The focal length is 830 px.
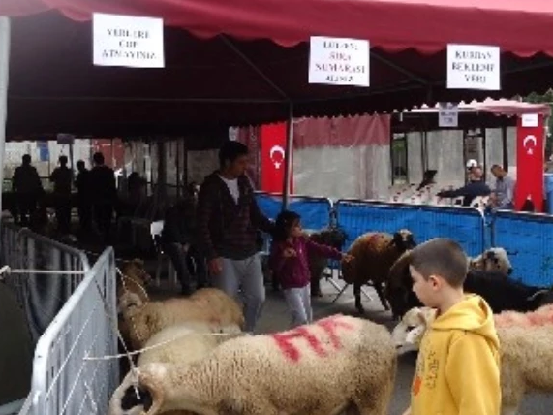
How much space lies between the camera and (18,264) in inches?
291

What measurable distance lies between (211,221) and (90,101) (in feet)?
14.3

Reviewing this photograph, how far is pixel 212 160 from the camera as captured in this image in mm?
15679

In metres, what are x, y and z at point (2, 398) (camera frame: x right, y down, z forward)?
(-1.55, 1.08, 4.62)

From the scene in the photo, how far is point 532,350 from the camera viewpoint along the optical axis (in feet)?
16.8

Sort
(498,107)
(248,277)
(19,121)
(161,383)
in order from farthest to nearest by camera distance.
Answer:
(498,107) → (19,121) → (248,277) → (161,383)

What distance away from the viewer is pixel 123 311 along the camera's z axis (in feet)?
20.5

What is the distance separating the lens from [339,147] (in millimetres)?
21608

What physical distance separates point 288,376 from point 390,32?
205 centimetres

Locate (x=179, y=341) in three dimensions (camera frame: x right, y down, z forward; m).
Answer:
(-0.60, 0.83, 5.07)

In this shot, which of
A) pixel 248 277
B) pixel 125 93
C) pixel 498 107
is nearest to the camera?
pixel 248 277

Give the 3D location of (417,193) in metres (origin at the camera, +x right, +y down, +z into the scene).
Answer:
(2.95, -0.29, 17.58)

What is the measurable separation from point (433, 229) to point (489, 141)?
1391 cm

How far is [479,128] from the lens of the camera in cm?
2043

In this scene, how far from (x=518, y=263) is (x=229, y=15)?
534cm

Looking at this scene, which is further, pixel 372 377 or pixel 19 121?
pixel 19 121

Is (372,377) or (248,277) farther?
(248,277)

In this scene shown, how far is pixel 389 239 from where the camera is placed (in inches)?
368

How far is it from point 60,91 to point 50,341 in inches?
282

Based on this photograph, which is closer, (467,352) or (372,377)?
(467,352)

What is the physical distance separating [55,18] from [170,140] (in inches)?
476

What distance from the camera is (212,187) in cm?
703

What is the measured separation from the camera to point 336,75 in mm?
4779
